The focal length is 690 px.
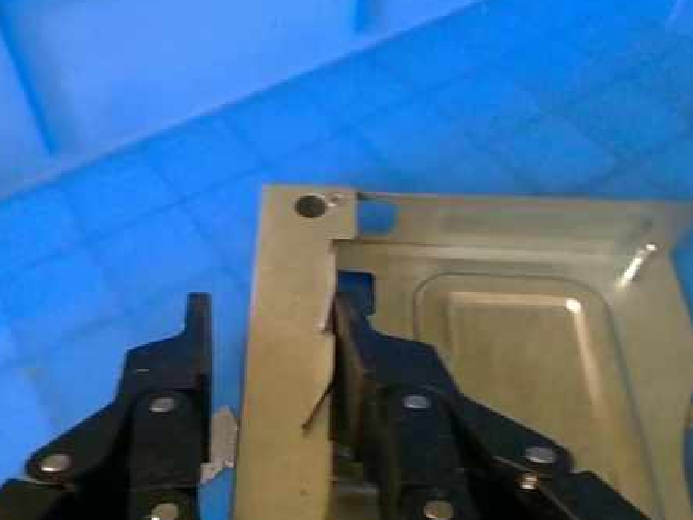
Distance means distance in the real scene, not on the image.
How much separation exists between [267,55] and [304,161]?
52mm

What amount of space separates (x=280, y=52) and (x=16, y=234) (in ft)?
0.450

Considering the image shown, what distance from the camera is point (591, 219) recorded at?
0.245 meters

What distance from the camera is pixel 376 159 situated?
0.287m

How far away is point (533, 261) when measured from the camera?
243mm

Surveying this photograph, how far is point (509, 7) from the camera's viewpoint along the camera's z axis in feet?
1.170

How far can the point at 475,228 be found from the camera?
23.8 centimetres

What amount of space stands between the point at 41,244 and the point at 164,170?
2.32 inches

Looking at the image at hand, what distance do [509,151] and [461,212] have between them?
0.236 feet

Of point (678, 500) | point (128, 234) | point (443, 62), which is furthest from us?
point (443, 62)

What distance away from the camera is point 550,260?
24.5 centimetres

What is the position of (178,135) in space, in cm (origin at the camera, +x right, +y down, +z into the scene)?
(-7.2, -5.3, 28.9)

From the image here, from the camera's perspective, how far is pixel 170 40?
26.3 centimetres

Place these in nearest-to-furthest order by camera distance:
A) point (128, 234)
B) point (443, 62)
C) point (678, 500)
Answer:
1. point (678, 500)
2. point (128, 234)
3. point (443, 62)

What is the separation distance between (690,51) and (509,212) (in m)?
0.163

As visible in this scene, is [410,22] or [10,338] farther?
[410,22]

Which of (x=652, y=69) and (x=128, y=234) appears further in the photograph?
(x=652, y=69)

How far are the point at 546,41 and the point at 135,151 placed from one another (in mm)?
196

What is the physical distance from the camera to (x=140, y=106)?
275 mm

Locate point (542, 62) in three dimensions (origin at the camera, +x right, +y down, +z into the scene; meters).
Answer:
(0.086, -0.089, 0.332)

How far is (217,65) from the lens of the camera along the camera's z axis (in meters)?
0.286

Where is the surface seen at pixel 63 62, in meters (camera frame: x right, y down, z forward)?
(-0.103, -0.073, 0.240)
